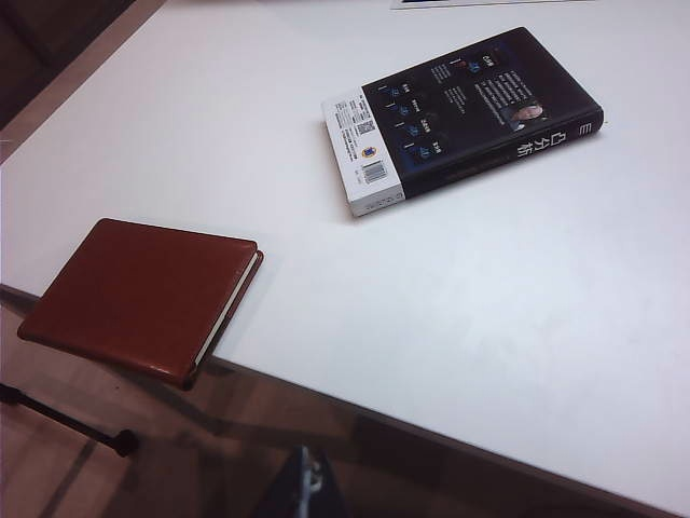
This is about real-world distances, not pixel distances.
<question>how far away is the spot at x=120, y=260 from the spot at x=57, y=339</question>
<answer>The segment joining the spot at x=57, y=339 and the spot at x=120, y=260 has a length of 9.4 centimeters.</answer>
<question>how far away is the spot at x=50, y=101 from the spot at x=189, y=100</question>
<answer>The segment joining the spot at x=189, y=100 and the spot at x=50, y=101 has a length of 254.8 centimeters.</answer>
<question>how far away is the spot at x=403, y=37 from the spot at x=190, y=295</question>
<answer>The segment joining the spot at x=190, y=295 and the spot at x=403, y=37 has a length of 44.2 centimeters.</answer>
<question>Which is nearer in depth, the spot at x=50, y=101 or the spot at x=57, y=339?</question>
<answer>Looking at the spot at x=50, y=101 and the spot at x=57, y=339, what sits nearer the lens is the spot at x=57, y=339.</answer>
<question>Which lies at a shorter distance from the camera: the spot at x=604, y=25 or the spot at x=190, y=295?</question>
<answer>Looking at the spot at x=604, y=25 and the spot at x=190, y=295, what sits nearer the lens is the spot at x=190, y=295.</answer>
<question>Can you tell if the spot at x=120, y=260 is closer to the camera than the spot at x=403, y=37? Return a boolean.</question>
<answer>true</answer>
